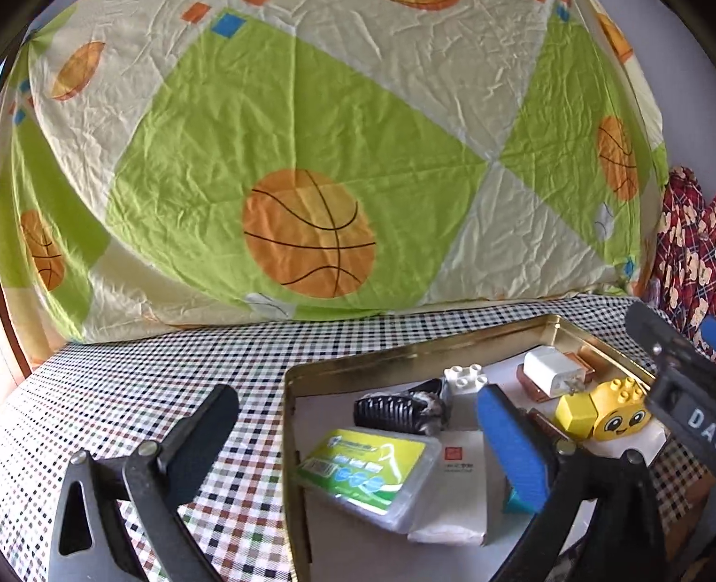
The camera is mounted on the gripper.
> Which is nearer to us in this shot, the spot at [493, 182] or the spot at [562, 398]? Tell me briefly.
The spot at [562, 398] is in front.
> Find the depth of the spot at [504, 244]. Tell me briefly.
Close to 358 mm.
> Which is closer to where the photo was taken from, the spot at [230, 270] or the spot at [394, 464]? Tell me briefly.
The nearer one is the spot at [394, 464].
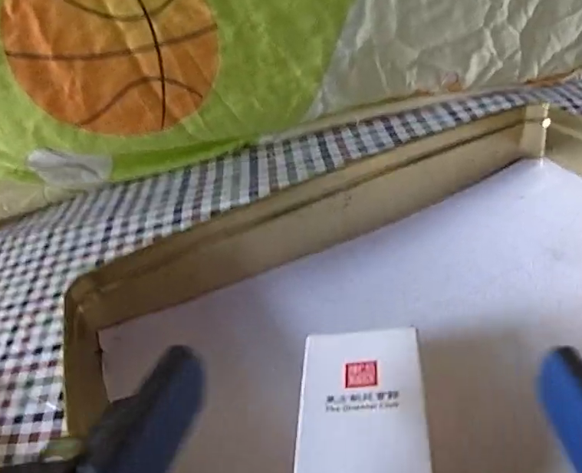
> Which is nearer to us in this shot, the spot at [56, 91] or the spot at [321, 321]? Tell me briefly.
The spot at [321, 321] is in front.
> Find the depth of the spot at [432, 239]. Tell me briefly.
Close to 240 mm.
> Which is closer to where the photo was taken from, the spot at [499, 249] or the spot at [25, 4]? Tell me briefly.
The nearer one is the spot at [499, 249].
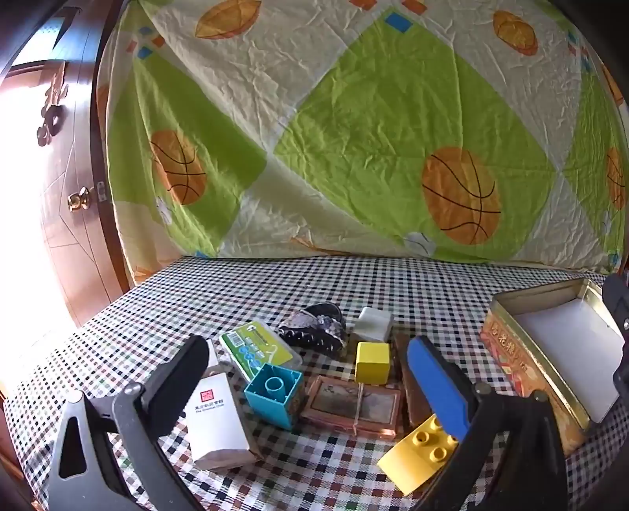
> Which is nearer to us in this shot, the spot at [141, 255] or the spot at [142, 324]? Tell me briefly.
The spot at [142, 324] is in front.
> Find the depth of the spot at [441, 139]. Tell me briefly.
Close to 288 mm.
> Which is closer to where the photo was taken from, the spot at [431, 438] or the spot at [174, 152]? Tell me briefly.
The nearer one is the spot at [431, 438].
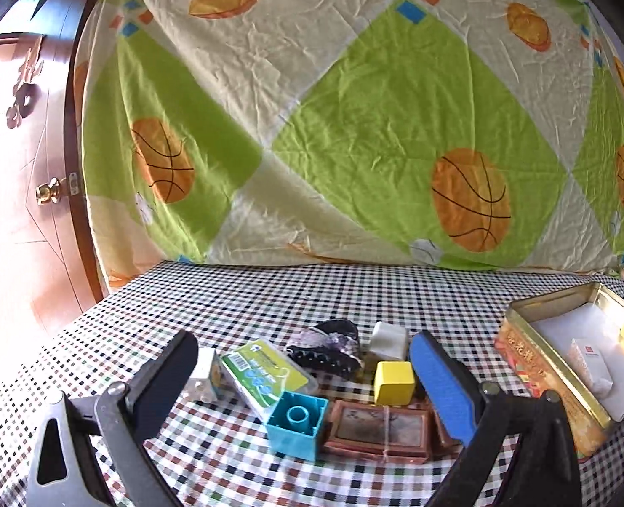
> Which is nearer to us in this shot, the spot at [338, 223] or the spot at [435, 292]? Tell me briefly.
The spot at [435, 292] is in front.
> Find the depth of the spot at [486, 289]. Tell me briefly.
Close to 343 mm.
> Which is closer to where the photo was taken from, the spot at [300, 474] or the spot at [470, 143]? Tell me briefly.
The nearer one is the spot at [300, 474].
